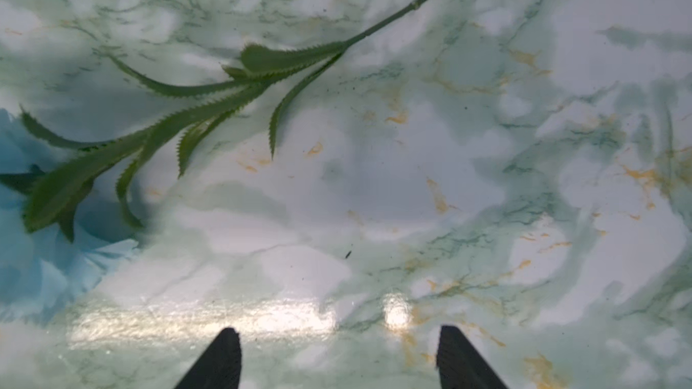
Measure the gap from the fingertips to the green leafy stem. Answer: 9.5 cm.
